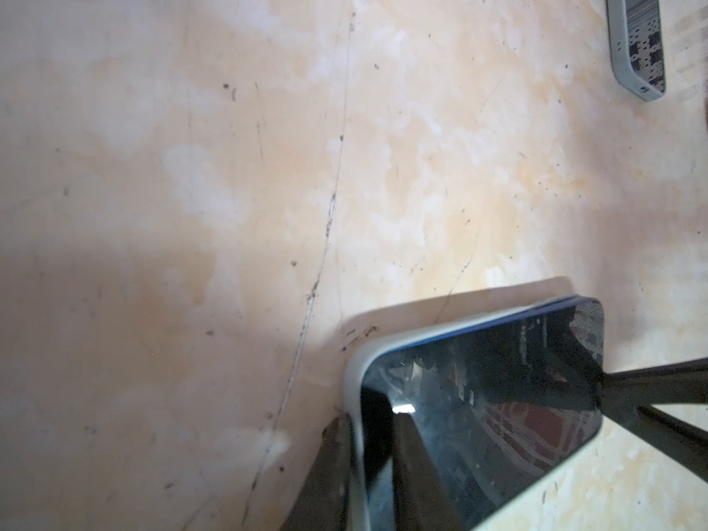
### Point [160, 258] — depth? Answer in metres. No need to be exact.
Approx. 0.08 m.

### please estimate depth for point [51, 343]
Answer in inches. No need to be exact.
Approx. 3 in.

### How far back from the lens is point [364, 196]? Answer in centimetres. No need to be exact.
Approx. 11 cm.

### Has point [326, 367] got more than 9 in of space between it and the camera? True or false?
False.

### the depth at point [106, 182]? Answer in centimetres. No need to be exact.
Approx. 8 cm.

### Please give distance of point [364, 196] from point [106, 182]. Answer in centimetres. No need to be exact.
Approx. 7 cm.

